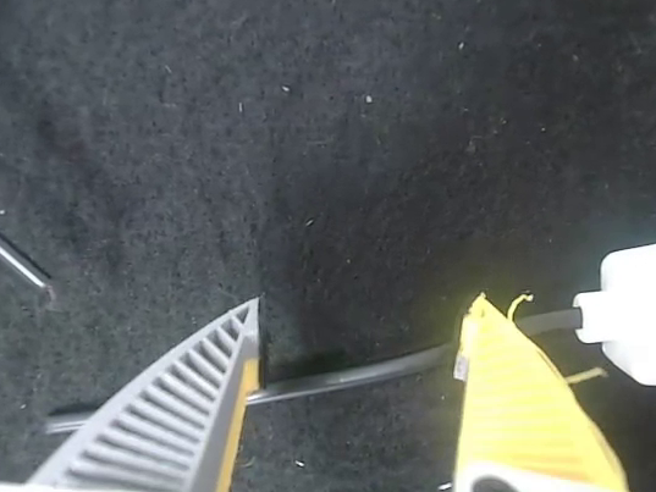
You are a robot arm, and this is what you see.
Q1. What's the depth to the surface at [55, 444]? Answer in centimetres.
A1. 14.4

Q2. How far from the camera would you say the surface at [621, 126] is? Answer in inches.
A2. 5.2

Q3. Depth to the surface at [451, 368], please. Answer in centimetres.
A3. 14.1

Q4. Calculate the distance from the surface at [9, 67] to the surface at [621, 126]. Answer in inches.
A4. 5.7

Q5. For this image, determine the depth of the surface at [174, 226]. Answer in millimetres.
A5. 135

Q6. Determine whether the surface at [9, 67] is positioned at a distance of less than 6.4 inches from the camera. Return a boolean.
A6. True

